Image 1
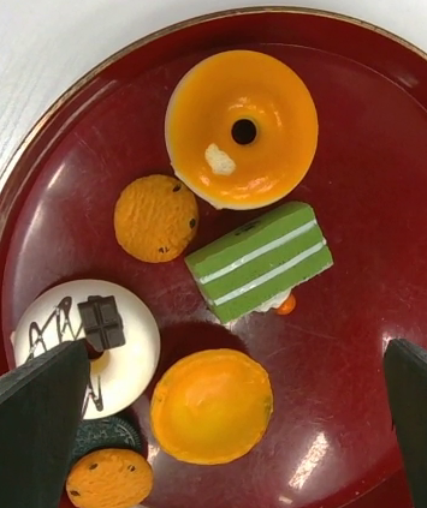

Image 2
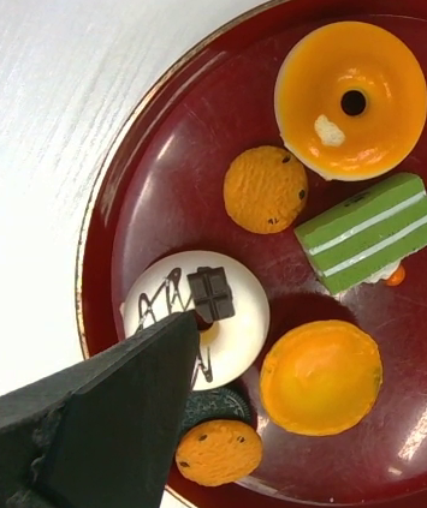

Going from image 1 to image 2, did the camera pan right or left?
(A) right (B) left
(B) left
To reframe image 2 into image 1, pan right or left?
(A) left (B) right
(B) right
